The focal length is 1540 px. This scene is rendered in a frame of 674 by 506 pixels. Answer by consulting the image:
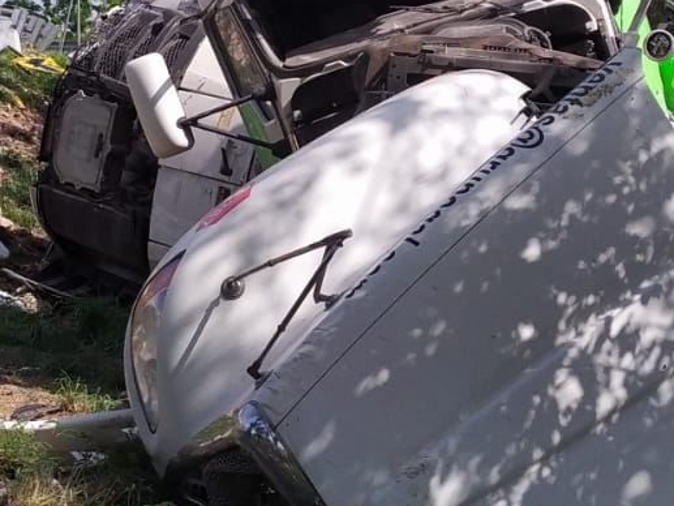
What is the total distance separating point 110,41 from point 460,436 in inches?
247

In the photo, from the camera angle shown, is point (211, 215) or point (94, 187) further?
point (94, 187)

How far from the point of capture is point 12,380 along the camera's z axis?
7.56 m

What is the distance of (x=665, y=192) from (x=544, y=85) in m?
1.68

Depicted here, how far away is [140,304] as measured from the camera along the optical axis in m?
5.34

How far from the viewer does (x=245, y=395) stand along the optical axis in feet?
15.0

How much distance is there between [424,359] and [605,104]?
1.00 meters

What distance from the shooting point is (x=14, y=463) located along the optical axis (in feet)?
18.8

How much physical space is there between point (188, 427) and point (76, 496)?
2.74 ft

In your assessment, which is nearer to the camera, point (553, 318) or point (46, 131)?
point (553, 318)

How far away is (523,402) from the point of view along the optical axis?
14.5ft

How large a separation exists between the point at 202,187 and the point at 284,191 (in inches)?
104

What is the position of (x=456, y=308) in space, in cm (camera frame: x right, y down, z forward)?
(34, 16, 443)

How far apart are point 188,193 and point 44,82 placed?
27.9 ft

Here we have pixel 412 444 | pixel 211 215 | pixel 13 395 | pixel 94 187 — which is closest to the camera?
pixel 412 444

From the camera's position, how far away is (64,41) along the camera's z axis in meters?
20.4

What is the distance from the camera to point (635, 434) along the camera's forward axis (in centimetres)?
450

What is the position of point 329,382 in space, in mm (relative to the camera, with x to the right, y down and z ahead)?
(-22, 357, 4275)

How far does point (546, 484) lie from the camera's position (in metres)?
4.40

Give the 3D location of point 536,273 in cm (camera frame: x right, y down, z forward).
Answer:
(58, 6, 450)

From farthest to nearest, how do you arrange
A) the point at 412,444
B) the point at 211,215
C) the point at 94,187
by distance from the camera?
the point at 94,187 → the point at 211,215 → the point at 412,444

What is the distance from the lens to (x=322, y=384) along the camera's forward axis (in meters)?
4.27

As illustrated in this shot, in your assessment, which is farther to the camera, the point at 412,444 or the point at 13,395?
the point at 13,395
